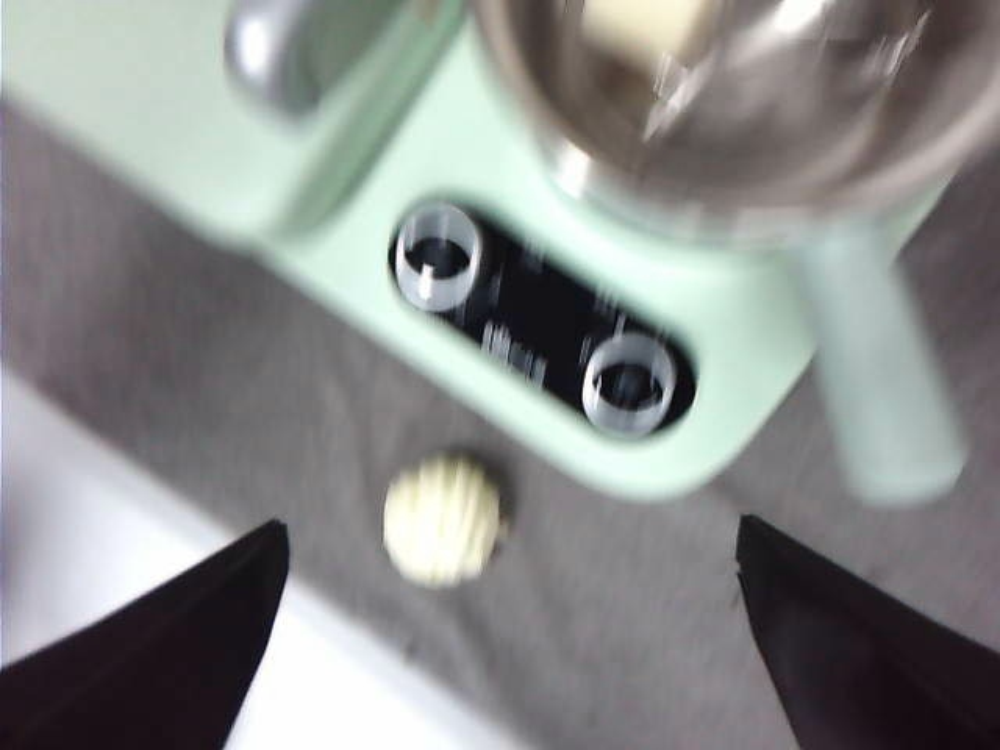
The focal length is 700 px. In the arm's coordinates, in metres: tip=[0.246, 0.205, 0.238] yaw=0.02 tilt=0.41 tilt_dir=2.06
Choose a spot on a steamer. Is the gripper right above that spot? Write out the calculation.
Steamer: pixel (735, 110)
Spot straight below the gripper: (589, 446)
Offset right in the image ~ 0.047 m
Offset up in the image ~ 0.111 m
Image right, in the arm's axes = (cos(yaw), sin(yaw)) = (cos(0.02), sin(0.02)) = (1.000, 0.020)
Image up, in the arm's axes = (-sin(yaw), cos(yaw)) = (-0.020, 1.000)
Move = offset right * image right + offset up * image up = 0.047 * (1.000, 0.020) + 0.111 * (-0.020, 1.000) = (0.045, 0.112) m
New position = tip + move = (0.246, 0.205) + (0.045, 0.112) = (0.291, 0.317) m
Length of the move = sqrt(0.045**2 + 0.112**2) = 0.121 m
Lined up (within 0.02 m)? 0.121 >= 0.02, so no
